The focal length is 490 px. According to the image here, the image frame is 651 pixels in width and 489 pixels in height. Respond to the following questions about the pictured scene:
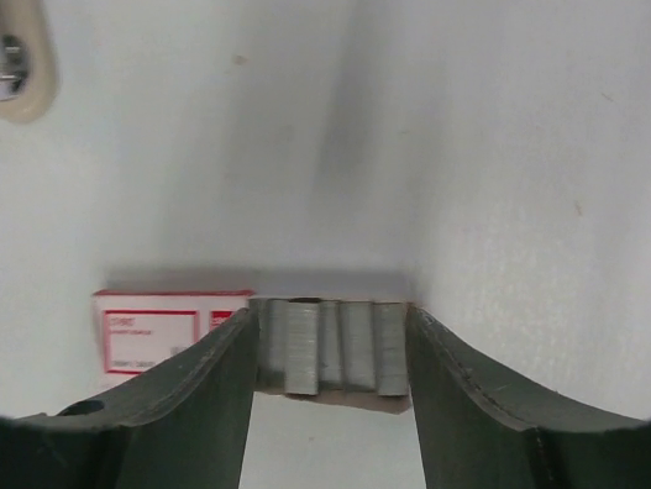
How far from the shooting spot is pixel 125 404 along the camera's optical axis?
0.077 metres

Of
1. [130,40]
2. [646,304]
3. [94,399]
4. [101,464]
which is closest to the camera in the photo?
[101,464]

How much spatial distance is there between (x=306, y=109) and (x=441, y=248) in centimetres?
7.5

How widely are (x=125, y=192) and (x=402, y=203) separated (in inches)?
4.54

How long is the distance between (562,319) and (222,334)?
0.124 meters

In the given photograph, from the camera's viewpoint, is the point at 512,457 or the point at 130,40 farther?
the point at 130,40

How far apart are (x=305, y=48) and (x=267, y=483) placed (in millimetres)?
174

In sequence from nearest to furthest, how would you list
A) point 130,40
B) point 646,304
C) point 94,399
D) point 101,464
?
point 101,464 < point 94,399 < point 646,304 < point 130,40

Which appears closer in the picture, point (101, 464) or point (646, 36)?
point (101, 464)

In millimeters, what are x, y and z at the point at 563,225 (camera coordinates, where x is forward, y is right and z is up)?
(173, 86, 7)

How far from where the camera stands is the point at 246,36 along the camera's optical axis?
0.197 meters

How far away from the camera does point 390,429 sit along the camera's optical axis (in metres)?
0.184

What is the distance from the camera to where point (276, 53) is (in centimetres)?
19.4

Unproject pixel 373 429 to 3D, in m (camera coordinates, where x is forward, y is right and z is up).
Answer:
(0.185, 0.019, -0.072)

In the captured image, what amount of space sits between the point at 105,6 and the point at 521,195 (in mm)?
187

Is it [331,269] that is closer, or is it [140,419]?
[140,419]

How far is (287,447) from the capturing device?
191mm

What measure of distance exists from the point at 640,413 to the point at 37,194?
0.257 m

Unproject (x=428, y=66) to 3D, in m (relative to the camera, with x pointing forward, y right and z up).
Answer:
(0.183, 0.039, 0.067)

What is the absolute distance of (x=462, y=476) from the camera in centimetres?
8.1

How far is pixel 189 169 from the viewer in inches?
7.88

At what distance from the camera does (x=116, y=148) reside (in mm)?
207

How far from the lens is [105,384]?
0.641 ft
